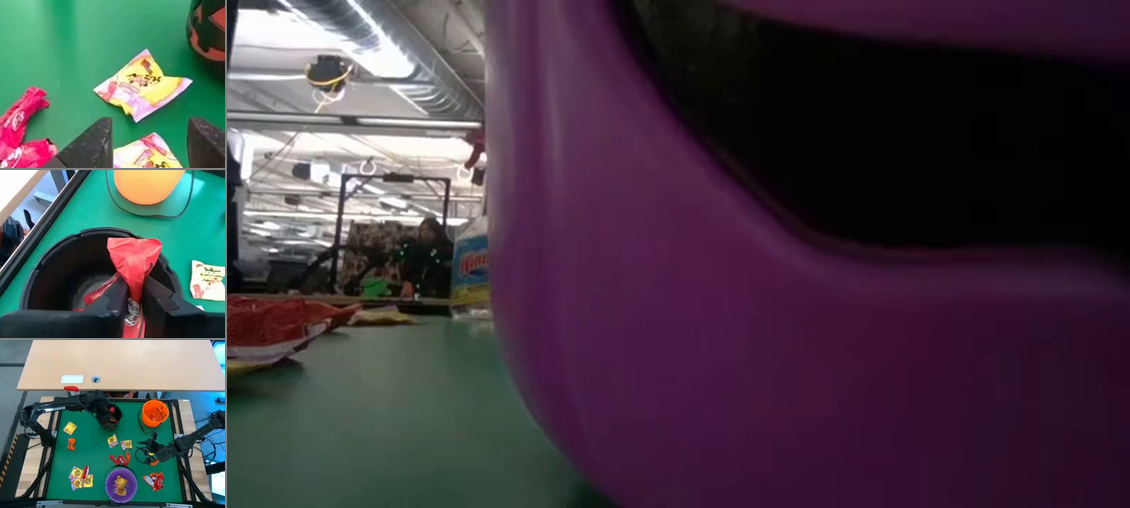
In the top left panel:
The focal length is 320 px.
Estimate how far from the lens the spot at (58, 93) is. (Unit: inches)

13.1

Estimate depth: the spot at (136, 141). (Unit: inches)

11.7

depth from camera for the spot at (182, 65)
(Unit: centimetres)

37.8

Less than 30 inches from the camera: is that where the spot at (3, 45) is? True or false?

True.

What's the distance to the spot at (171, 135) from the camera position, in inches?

12.3

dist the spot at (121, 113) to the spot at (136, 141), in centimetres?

3.8

